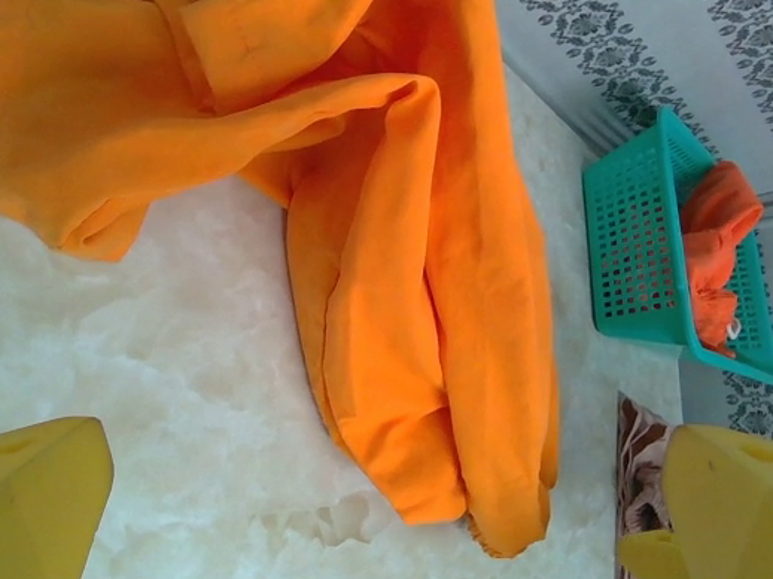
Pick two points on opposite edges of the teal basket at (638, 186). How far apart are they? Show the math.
Real size ≈ 23.0 cm
Opposite edges: (649, 129), (689, 356)
Size in the image = √((689 - 649)² + (356 - 129)²) = 230 px
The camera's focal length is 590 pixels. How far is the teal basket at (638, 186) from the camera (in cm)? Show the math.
Distance = focal length × real size / size in the image = 590 × 23.0 / 230 = 59.0 cm
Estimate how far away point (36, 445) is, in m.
0.079
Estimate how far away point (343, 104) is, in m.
0.236
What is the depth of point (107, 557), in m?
0.238
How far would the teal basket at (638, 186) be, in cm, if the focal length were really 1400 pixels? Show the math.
Distance = focal length × real size / size in the image = 1400 × 23.0 / 230 = 140.0 cm
